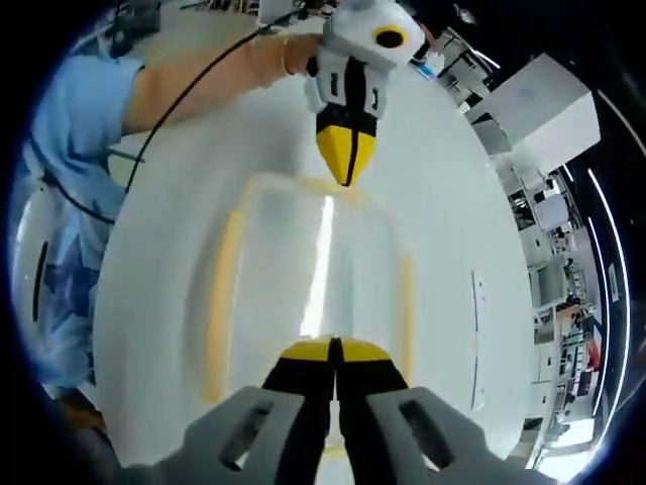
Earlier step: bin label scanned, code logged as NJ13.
**Can you see whether the storage box seen at (303, 293) or the table seen at (444, 202) is farther from the camera? Return JSON.**
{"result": "table"}

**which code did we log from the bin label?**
The logged bin label code was NJ13.

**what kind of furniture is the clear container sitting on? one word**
Table

**how far between the spot at (382, 282) and the storage box seen at (303, 293)
(in centimeters) Return JSON.**
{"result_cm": 10.2}

**Compute the depth of the spot at (450, 151) in camera coordinates. (in centimeters) Return JSON.**
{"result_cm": 55.7}

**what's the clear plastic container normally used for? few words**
Storing or holding things

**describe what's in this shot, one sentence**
A fisheye view of a clear plastic container with yellow side pieces on a white surface, with yellow-tipped grippers at the top and bottom and a person's arm at the upper left.

